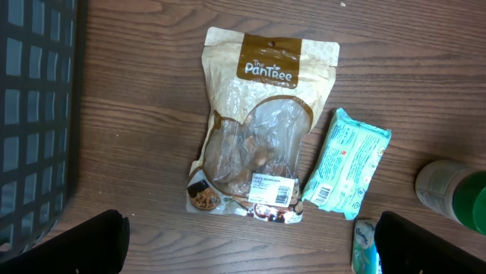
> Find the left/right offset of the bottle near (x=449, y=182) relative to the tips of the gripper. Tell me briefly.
Maybe 0.235 m to the right.
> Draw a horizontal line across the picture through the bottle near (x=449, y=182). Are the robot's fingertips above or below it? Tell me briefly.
In the picture, the robot's fingertips are below the bottle near (x=449, y=182).
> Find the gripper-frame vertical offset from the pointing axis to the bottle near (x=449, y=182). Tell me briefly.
Go 0.096 m down.
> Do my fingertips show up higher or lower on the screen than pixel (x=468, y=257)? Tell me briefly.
In the frame, the fingertips appear higher than pixel (x=468, y=257).
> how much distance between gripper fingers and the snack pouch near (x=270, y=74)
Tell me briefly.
The fingertips are 0.213 m from the snack pouch near (x=270, y=74).
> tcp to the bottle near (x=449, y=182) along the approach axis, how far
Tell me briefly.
Around 0.158 m to go.
